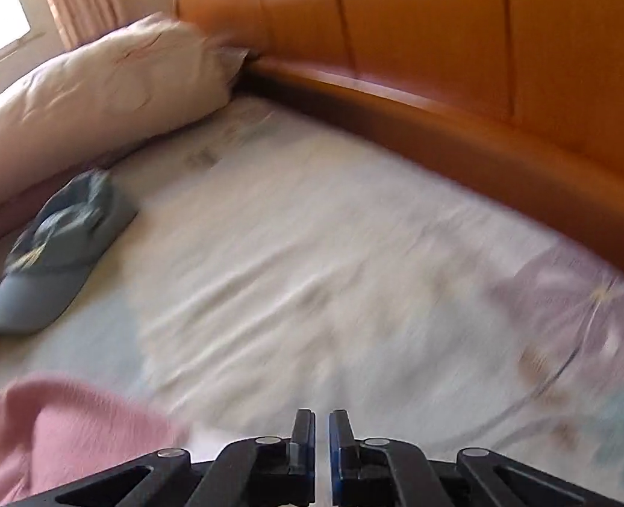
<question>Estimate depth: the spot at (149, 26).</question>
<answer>Close to 80.2 centimeters.</answer>
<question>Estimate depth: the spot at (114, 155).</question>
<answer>Close to 71.7 centimeters.</answer>
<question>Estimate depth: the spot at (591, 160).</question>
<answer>Close to 26.2 centimeters.</answer>
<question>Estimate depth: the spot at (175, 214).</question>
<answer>Close to 50.8 centimeters.</answer>
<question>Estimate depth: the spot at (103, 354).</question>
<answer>Close to 34.8 centimeters.</answer>
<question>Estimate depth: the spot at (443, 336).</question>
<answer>Close to 26.4 centimeters.</answer>
